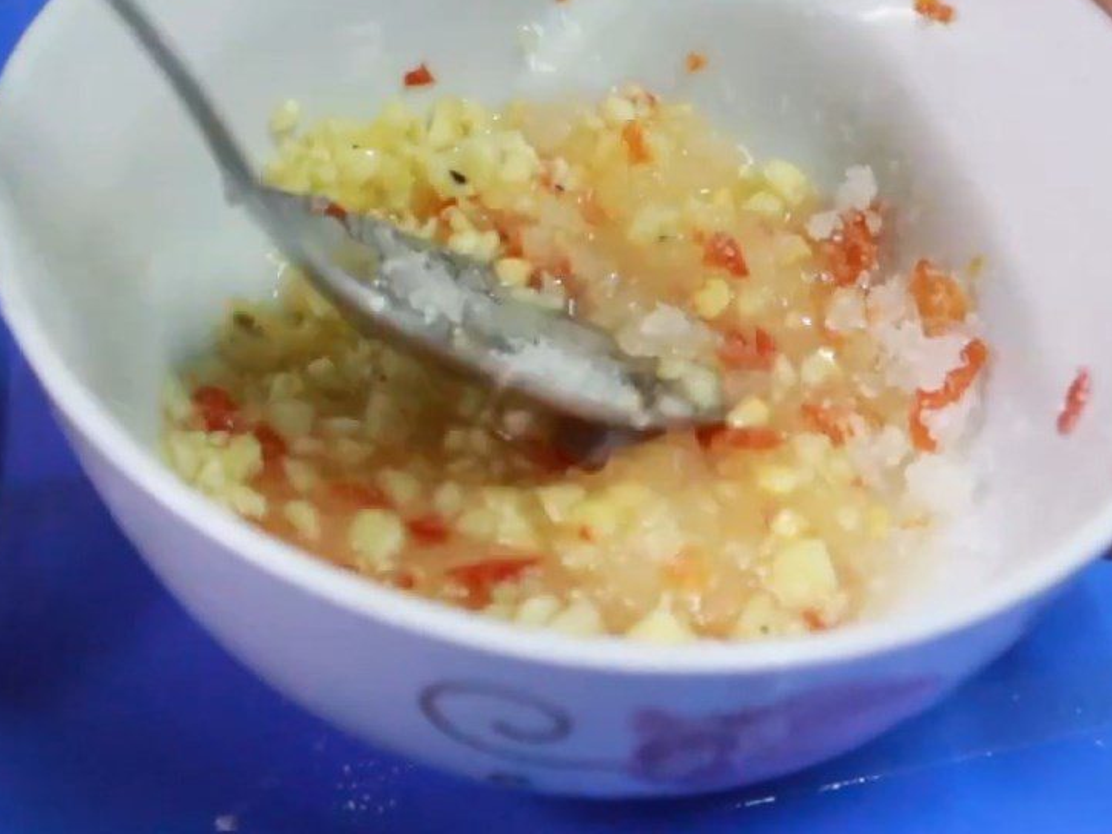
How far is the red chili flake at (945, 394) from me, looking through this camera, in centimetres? roughly 23.2 cm
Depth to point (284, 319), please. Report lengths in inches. roughly 9.4 in
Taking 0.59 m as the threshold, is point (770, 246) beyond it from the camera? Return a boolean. false
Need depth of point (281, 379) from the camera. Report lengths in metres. roughly 0.231 m
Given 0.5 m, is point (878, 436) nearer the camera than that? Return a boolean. true
